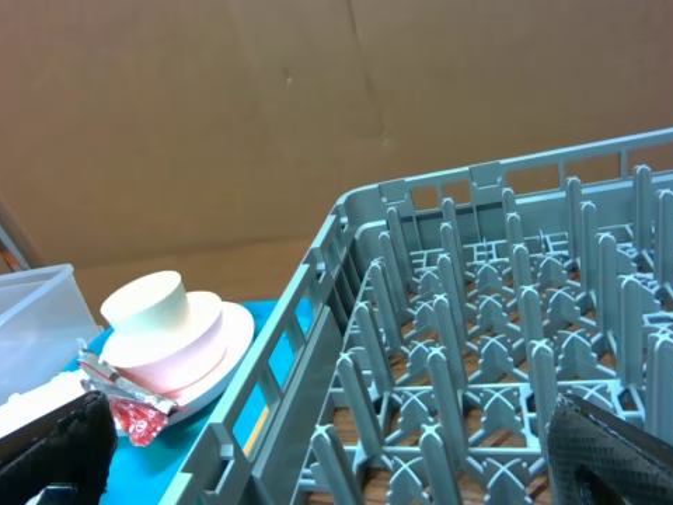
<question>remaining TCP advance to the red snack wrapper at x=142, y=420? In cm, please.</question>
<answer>approximately 18.9 cm</answer>
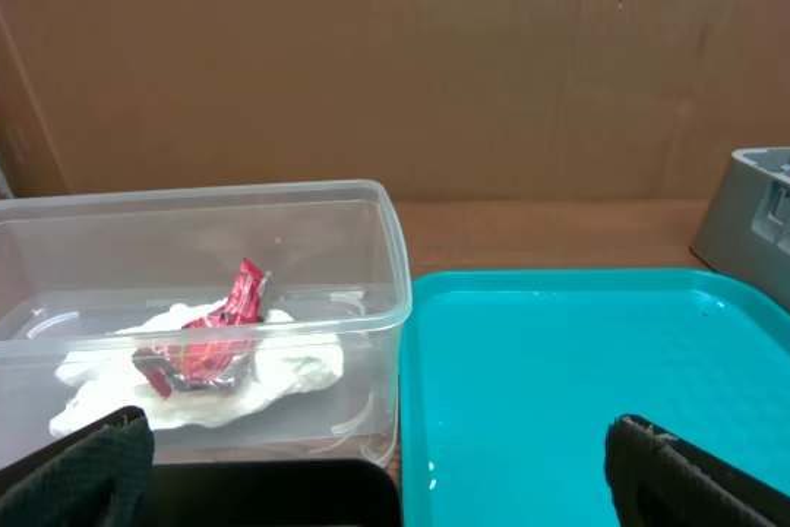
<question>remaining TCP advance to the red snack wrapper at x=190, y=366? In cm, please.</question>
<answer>approximately 14.6 cm</answer>
